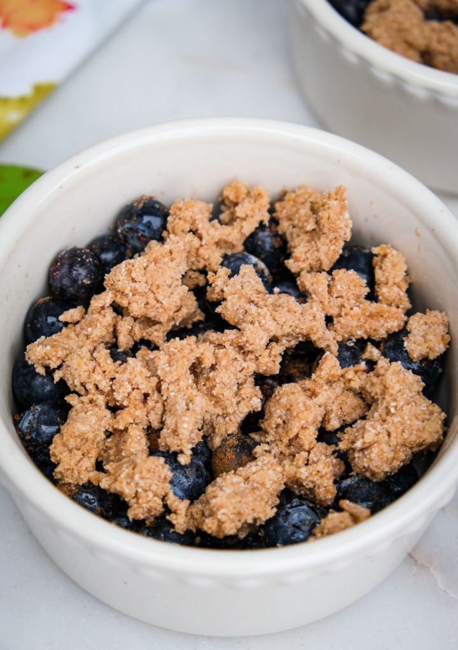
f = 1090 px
Tell me how wide the blueberry crumble at pixel [230, 373] is.
Options: 2.5 centimetres | 5.2 centimetres | 1.2 centimetres | 10.7 centimetres
Answer: 10.7 centimetres
How long is the blueberry at pixel [416, 367], measured along its longest visible side?
Answer: 1.7 centimetres
Depth of the blueberry at pixel [416, 367] from the viewer?
Options: 27.8 centimetres | 71.0 centimetres | 113.4 centimetres | 44.4 centimetres
Answer: 27.8 centimetres
